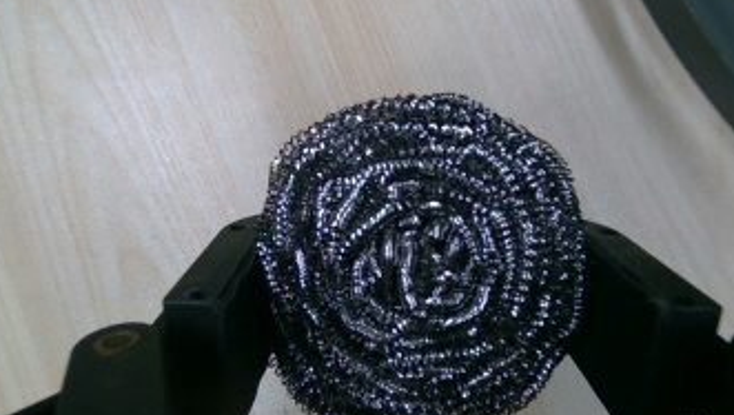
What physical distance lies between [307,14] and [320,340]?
0.10 metres

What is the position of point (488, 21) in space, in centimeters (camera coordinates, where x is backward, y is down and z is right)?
(-13.9, -5.4, 3.5)

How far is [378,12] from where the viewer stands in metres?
0.14

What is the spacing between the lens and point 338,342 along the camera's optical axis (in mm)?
77

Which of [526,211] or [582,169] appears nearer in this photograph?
[526,211]

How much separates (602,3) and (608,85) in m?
0.02

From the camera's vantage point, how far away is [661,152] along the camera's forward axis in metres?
0.14

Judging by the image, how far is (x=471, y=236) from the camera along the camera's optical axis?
0.246 ft

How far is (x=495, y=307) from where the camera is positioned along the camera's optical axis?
0.08m

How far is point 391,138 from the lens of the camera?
2.93 inches

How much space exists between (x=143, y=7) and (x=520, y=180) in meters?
0.12

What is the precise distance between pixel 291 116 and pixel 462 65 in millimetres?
51

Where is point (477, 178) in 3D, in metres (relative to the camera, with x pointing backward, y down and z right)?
(-0.074, -0.004, 0.017)

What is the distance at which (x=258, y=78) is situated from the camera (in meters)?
0.14

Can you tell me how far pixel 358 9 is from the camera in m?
0.14

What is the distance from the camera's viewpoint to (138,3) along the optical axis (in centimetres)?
14.1

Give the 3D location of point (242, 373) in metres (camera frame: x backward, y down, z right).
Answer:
(-0.074, 0.026, -0.019)

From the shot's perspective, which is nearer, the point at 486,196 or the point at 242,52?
the point at 486,196

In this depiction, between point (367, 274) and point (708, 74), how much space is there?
0.391 ft

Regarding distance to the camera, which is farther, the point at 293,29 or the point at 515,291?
the point at 293,29

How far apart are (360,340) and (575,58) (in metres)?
0.11
